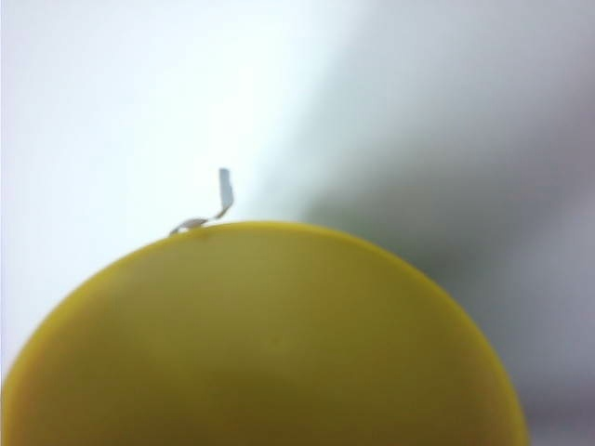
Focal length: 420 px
Measured in 3D, the distance from the surface at [131, 20] to the surface at [424, 70] is 3.6 inches.
The photo places the surface at [131, 20] at a depth of 5.1 inches.
The distance from the camera to the surface at [413, 254] is 4.4 inches.
The z-distance from the camera to the surface at [416, 177] is 4.0 inches.
A straight line from the surface at [413, 254] to the surface at [416, 177] would be 0.8 inches long.
The distance from the camera to the surface at [424, 70] is 3.6 inches.
The z-distance from the camera to the surface at [323, 110] is 4.3 inches.
As far as I can tell, the surface at [339, 219] is 4.7 inches from the camera.
